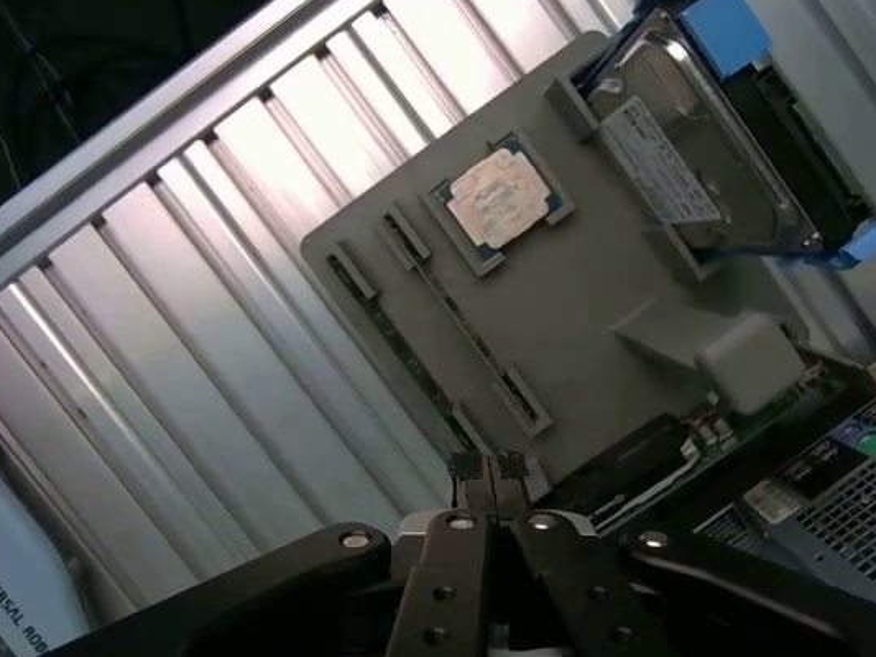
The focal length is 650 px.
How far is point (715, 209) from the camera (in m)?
0.266
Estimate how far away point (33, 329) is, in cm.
37.0
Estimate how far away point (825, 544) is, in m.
0.290
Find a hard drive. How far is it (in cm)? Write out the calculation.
Location: (722, 156)
Edges: (636, 33), (795, 255)
Size in the image = sqrt((795 - 636)^2 + (255 - 33)^2) = 273 px
True size: about 10.0 cm
Depth = focal length * true size / size in the image = 650 * 10.0 / 273 = 23.8 cm
